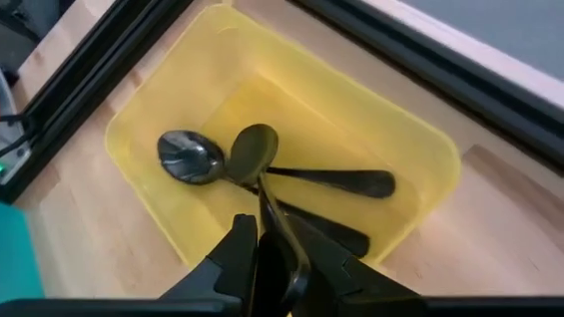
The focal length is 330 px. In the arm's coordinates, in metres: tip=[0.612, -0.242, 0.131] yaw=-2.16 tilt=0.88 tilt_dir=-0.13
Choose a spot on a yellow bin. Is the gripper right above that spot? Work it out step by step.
Yellow bin: pixel (404, 150)
Spot straight below the gripper: (344, 269)
Offset right in the image ≈ 0.045 m
Offset up in the image ≈ 0.062 m
Image right, in the arm's axes = (cos(yaw), sin(yaw)) = (cos(-2.16), sin(-2.16)) = (-0.556, -0.831)
Image up, in the arm's axes = (-sin(yaw), cos(yaw)) = (0.831, -0.556)
Move = offset right · image right + offset up · image up = 0.045 · (-0.556, -0.831) + 0.062 · (0.831, -0.556) = (0.027, -0.072) m
Goal = tip + move = (0.612, -0.242) + (0.027, -0.072) = (0.639, -0.314) m
Length of the move = √(0.027² + (-0.072)²) = 0.077 m
Lined up (within 0.02 m)? 0.077 ≥ 0.02, so no
